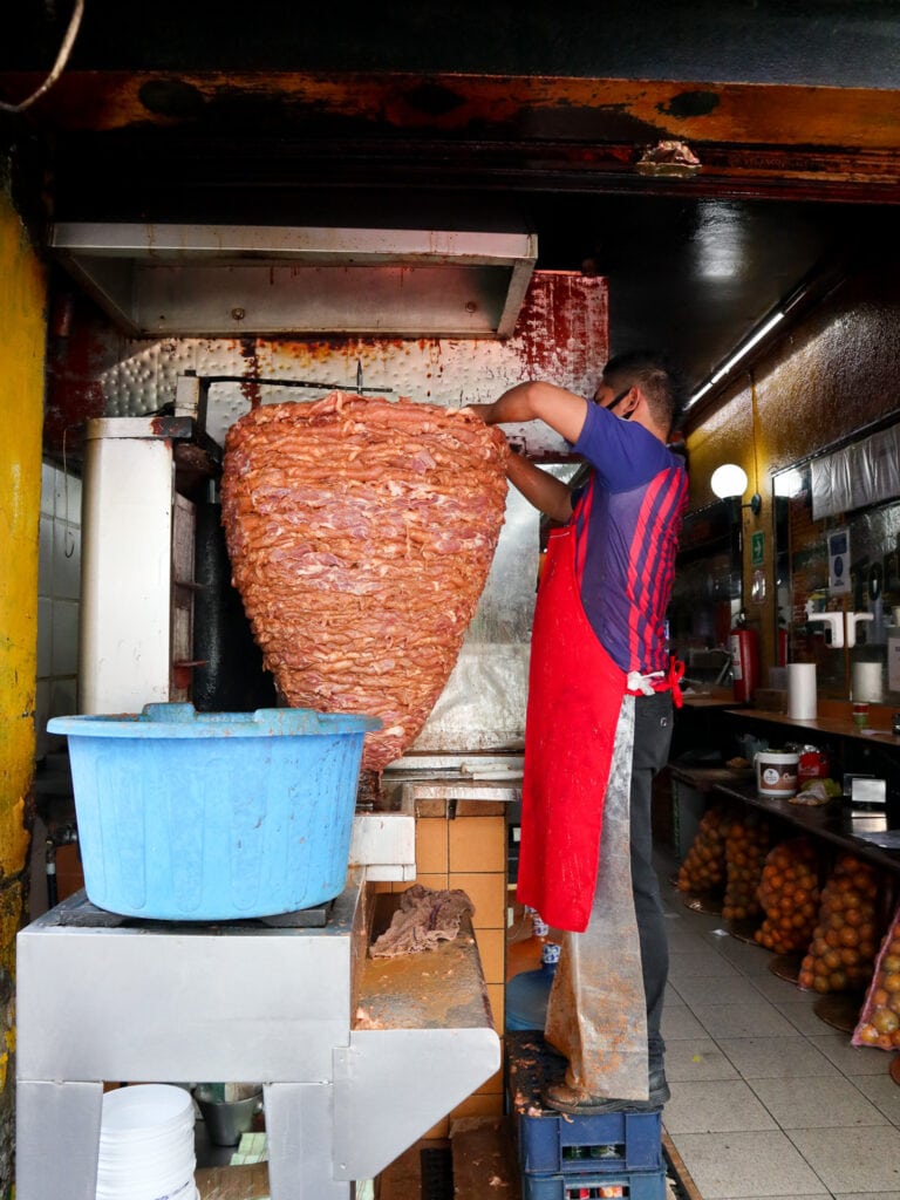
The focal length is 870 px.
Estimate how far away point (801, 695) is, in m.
5.297
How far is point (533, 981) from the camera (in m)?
3.172
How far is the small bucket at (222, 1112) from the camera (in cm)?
245.9
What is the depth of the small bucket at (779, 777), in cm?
498.0
